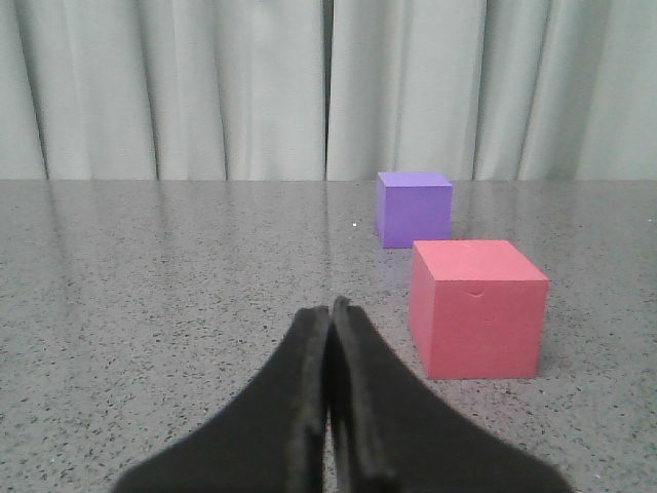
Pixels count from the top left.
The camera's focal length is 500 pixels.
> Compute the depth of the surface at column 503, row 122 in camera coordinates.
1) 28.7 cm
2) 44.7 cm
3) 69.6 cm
3
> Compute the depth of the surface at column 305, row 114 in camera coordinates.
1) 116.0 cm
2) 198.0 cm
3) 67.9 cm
3
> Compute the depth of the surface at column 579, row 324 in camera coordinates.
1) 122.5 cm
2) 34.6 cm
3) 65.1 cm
2
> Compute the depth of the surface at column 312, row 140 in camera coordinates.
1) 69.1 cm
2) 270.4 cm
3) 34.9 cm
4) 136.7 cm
1
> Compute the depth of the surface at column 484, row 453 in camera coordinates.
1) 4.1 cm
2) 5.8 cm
2
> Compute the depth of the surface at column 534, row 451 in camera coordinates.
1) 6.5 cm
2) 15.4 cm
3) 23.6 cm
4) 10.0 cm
3
